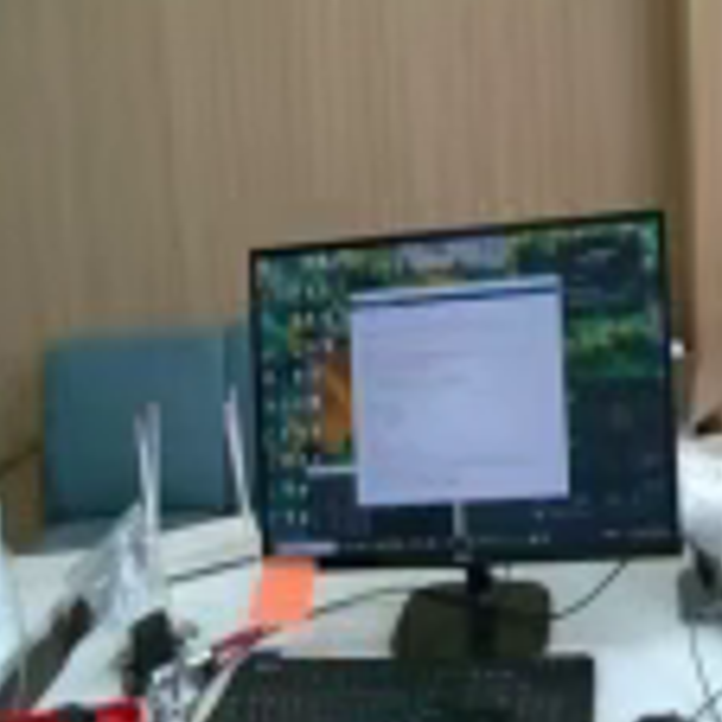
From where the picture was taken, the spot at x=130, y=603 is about 1.28 m away.
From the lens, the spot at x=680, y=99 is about 2.56 m away.
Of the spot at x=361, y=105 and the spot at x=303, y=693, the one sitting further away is the spot at x=361, y=105.
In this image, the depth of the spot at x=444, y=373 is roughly 1.13 m.
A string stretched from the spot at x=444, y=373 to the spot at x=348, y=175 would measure 1.67 m.
